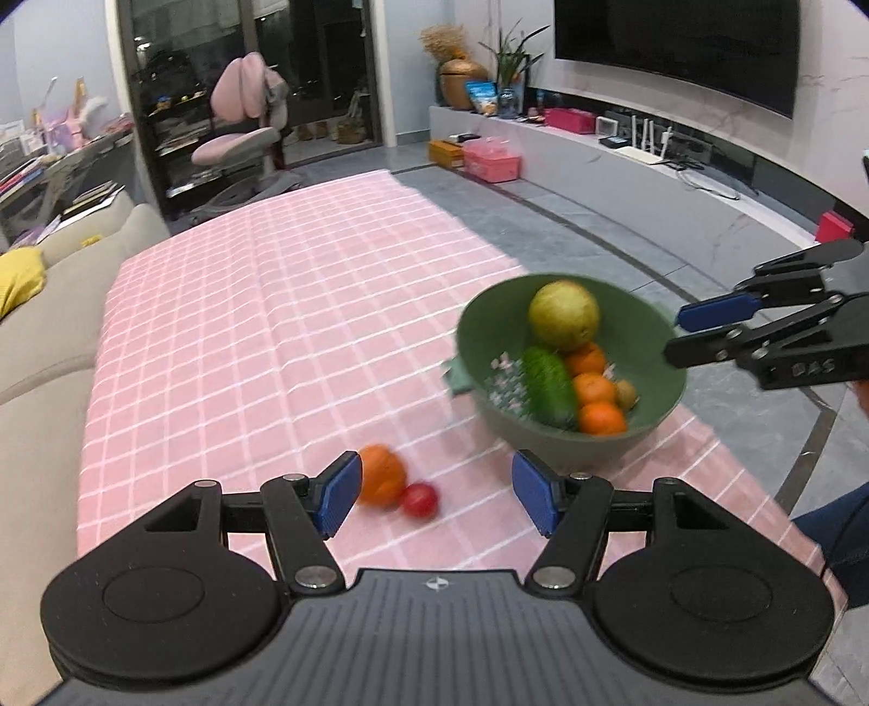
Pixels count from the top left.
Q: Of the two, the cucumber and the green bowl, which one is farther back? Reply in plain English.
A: The farther one is the green bowl.
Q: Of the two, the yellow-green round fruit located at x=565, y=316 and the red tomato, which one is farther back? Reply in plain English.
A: The farther one is the yellow-green round fruit.
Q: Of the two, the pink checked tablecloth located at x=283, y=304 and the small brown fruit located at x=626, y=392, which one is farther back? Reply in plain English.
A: The farther one is the pink checked tablecloth.
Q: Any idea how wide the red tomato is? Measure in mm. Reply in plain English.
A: 29 mm or so.
